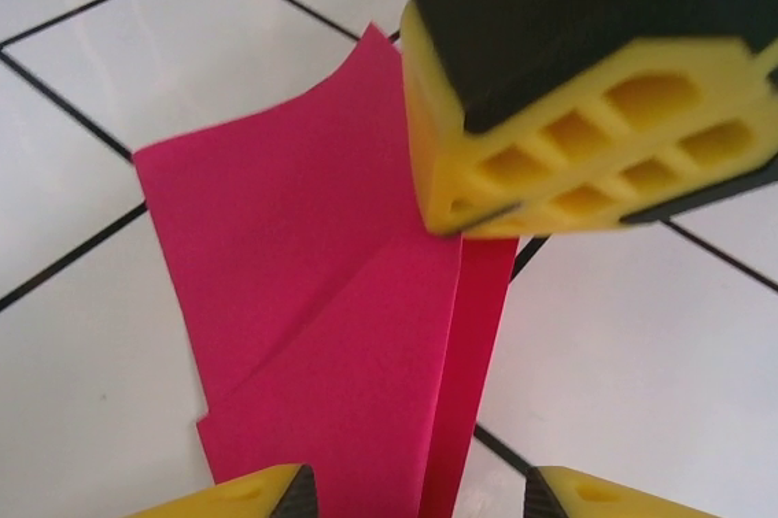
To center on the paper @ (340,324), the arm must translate left.
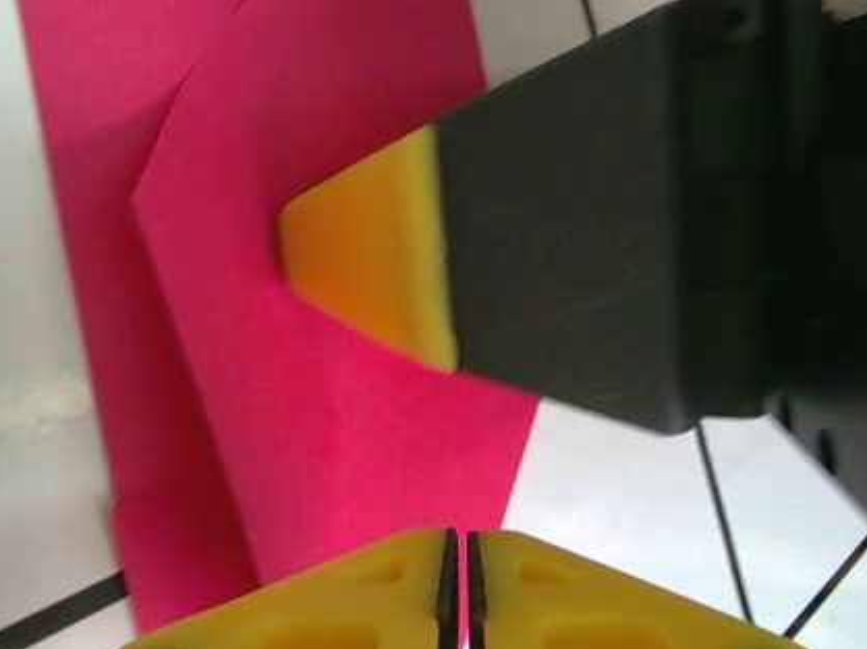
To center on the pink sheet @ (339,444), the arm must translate left.
